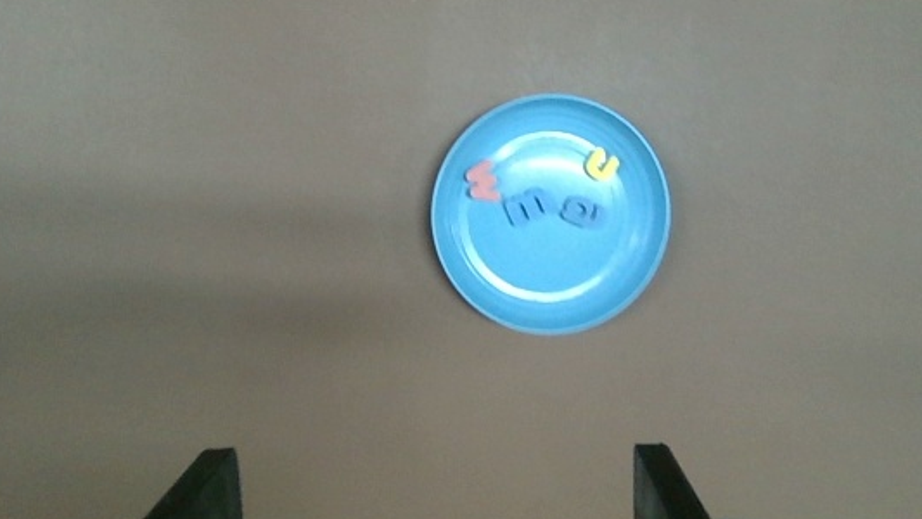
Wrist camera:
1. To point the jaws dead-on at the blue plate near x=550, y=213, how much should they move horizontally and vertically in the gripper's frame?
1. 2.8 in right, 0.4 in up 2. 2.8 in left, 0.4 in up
1. 2.8 in right, 0.4 in up
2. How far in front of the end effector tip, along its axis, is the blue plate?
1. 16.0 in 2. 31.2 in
1. 16.0 in
